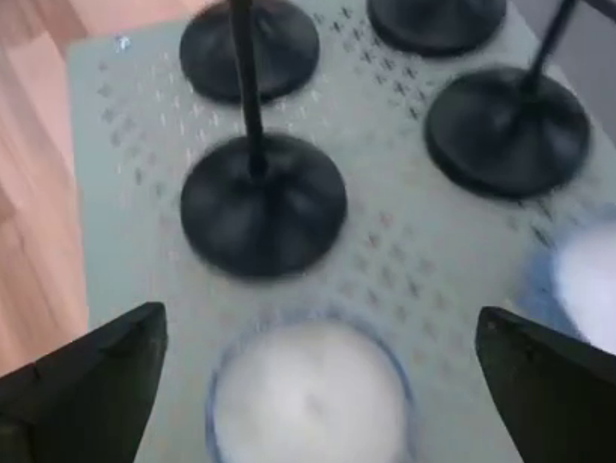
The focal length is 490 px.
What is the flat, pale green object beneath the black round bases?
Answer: It is a flat panel or stand perforated with small holes.
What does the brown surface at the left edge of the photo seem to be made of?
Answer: Wood or wood-effect laminate.
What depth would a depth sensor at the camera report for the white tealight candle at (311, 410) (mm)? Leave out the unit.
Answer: 136
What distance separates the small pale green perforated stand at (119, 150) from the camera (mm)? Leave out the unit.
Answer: 220
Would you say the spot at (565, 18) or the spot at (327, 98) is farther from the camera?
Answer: spot at (327, 98)
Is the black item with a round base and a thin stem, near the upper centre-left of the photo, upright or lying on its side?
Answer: It is standing upright on its base.
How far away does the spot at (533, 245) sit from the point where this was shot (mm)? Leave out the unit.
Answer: 200
